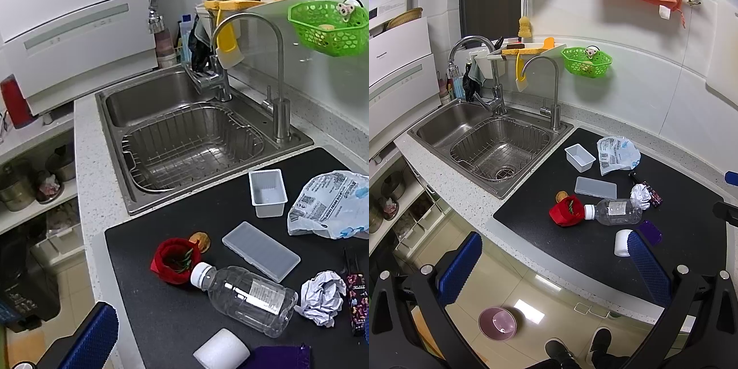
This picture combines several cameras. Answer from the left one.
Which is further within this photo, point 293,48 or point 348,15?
point 293,48

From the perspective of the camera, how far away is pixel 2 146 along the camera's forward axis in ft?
3.770

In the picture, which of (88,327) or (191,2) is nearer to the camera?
(88,327)

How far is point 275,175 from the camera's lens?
479 millimetres

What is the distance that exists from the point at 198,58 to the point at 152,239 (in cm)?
77.4

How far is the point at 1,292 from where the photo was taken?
1111 millimetres

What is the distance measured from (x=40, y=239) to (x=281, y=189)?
1406 millimetres

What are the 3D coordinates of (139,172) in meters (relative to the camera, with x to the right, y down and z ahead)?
(-0.099, -0.027, 0.643)

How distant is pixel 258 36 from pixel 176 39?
62.6 cm

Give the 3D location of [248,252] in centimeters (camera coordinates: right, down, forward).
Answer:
(8.8, 9.4, 40.0)

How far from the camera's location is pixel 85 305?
1363 millimetres

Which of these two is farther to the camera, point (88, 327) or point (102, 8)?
point (102, 8)

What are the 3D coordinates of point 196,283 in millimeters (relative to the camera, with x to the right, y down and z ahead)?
(12, 120, 348)

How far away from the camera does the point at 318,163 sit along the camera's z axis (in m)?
0.528

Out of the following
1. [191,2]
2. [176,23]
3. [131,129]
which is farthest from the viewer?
[176,23]

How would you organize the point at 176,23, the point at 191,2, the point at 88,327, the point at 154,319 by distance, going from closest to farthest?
the point at 88,327 < the point at 154,319 < the point at 191,2 < the point at 176,23

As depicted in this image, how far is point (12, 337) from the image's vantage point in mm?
1283

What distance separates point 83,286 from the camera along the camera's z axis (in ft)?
4.774

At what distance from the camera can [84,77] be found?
3.536ft

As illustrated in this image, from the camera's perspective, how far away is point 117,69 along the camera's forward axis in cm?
110.9

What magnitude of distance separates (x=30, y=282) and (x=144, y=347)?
43.05 inches

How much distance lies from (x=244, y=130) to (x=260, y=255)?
374mm

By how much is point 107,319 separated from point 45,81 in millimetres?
1132
